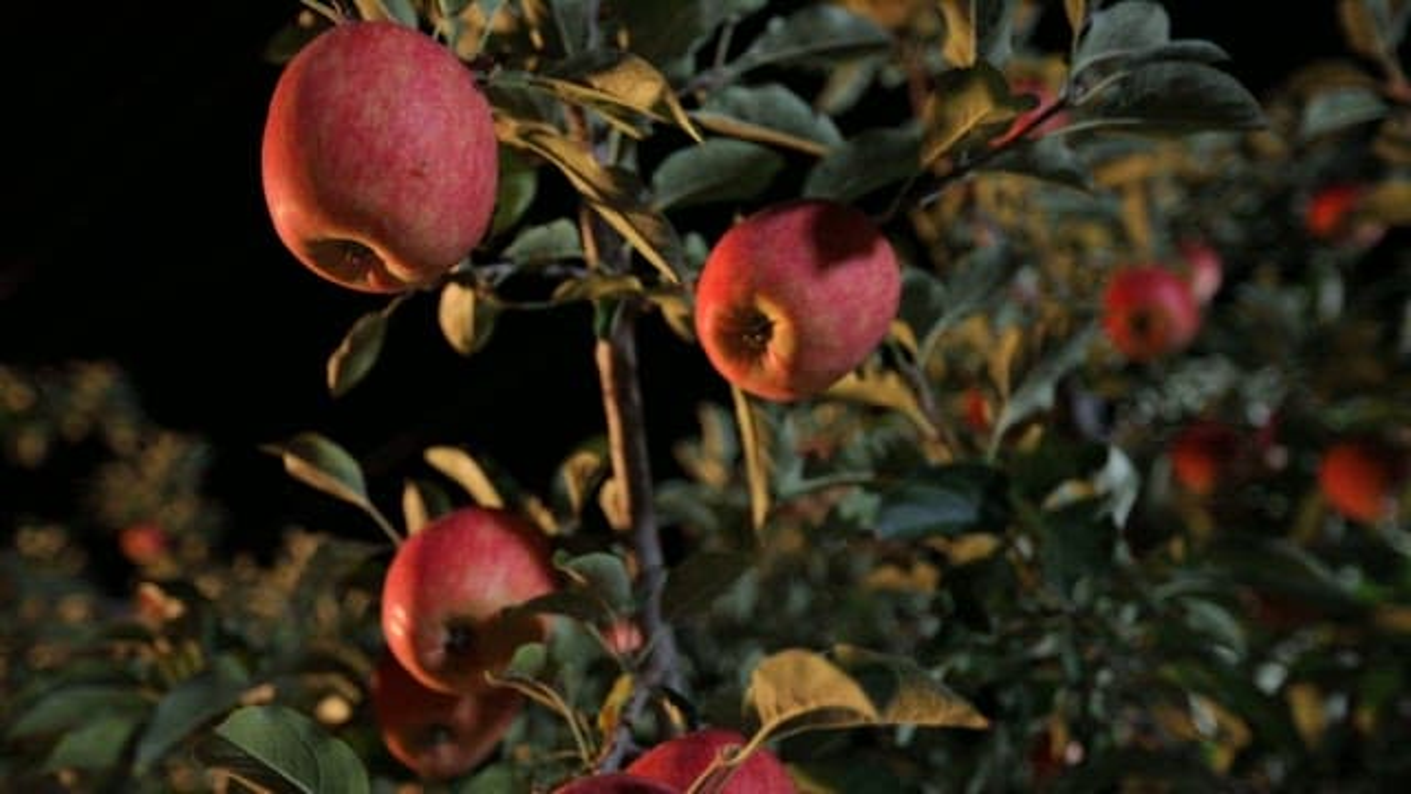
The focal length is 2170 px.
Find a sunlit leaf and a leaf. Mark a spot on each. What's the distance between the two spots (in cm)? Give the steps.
Sunlit leaf: at (768, 117), depth ≈ 82.7 cm
Leaf: at (605, 192), depth ≈ 70.0 cm
Difference across the image ≈ 6.9 cm
Depth difference = 82.7 - 70.0 = 12.7 cm
Distance = √(difference across the image² + depth difference²) = √(6.9² + 12.7²) = 14.5 cm
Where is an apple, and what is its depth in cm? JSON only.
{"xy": [378, 157], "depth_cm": 65.5}
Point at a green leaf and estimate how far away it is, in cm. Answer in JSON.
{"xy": [1173, 100], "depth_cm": 74.1}
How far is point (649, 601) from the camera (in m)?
0.798
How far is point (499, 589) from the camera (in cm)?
79.6
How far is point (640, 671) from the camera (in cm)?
79.5
